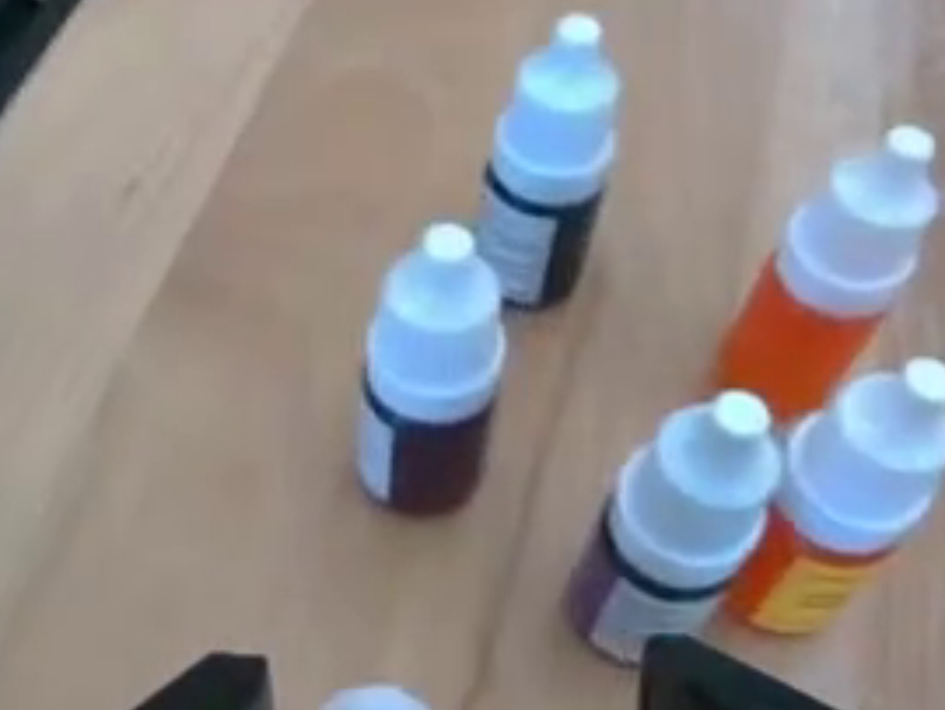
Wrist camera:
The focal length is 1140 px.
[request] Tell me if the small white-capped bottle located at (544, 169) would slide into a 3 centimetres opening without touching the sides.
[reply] yes
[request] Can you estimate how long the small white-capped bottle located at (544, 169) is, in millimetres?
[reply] It comes to about 47 millimetres.
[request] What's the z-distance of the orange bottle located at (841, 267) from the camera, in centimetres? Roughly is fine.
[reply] It's about 15 centimetres away.
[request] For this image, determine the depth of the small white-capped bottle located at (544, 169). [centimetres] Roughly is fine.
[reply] 16 centimetres or so.
